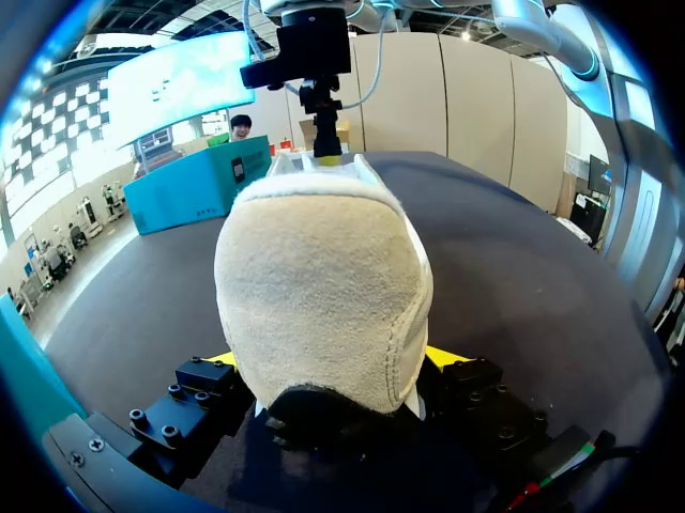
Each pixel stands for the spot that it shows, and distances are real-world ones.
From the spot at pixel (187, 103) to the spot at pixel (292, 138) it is 136.8 centimetres.
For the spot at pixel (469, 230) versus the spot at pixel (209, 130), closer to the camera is the spot at pixel (469, 230).
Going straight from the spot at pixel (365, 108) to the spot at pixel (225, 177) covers 195.5 centimetres.
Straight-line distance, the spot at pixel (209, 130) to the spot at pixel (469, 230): 351.8 centimetres.
